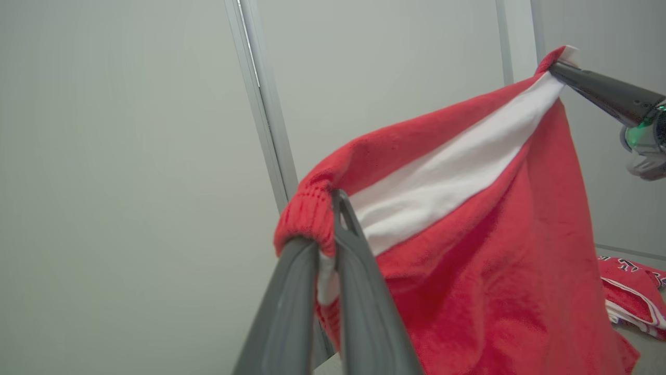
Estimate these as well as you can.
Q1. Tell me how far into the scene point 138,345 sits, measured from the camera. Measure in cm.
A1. about 49.5 cm

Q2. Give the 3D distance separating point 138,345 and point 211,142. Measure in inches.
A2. about 17.2 in

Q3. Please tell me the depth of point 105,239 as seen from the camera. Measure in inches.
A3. about 18.3 in

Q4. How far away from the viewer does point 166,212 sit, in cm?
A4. about 51.1 cm

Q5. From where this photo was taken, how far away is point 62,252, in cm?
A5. about 43.5 cm

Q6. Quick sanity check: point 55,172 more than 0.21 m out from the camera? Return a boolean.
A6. true

